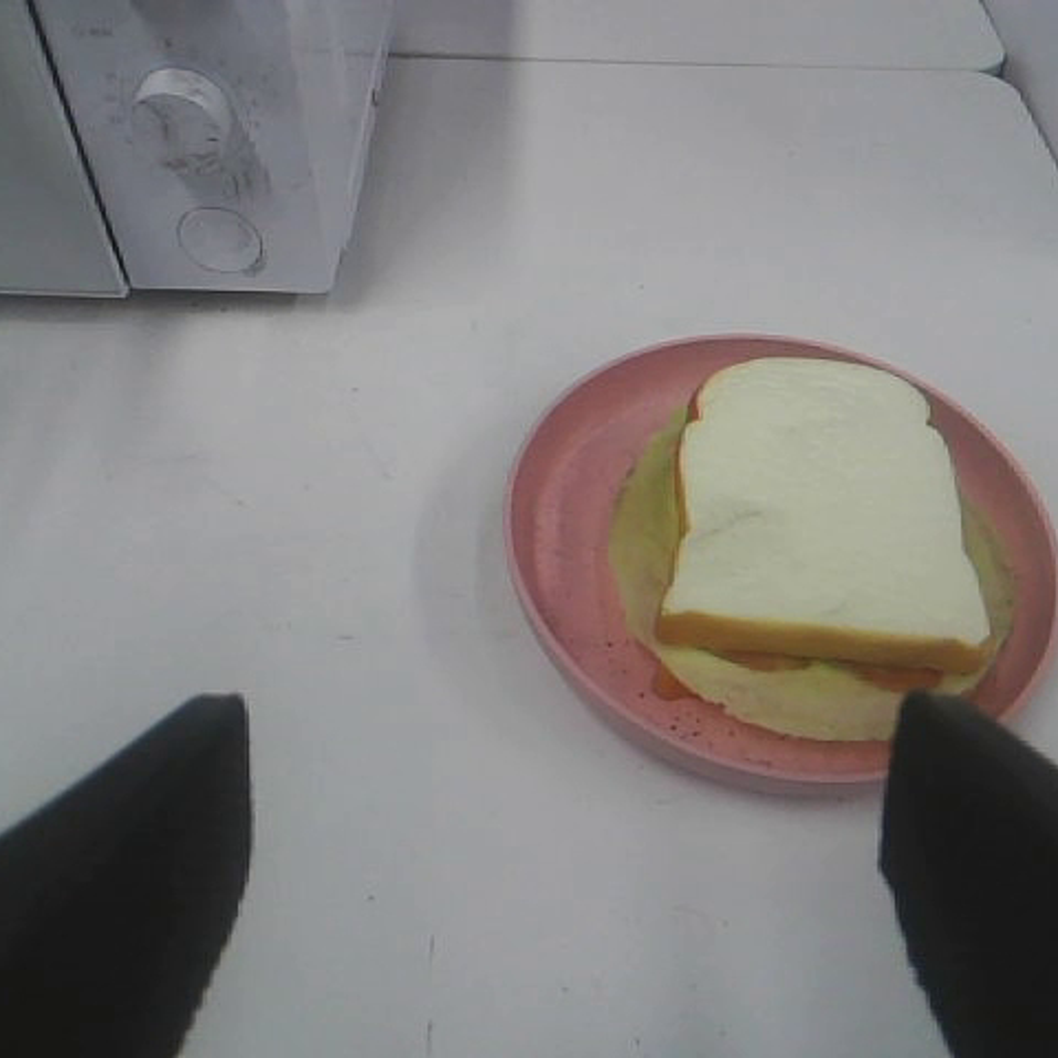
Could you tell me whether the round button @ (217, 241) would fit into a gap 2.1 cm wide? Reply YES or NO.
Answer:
NO.
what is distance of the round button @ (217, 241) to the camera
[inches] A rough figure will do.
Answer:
19 in.
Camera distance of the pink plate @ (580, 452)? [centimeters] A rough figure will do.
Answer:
46 cm.
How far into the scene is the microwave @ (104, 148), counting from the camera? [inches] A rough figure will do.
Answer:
18 in.
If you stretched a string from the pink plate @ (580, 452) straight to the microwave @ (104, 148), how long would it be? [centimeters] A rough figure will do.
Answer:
23 cm.
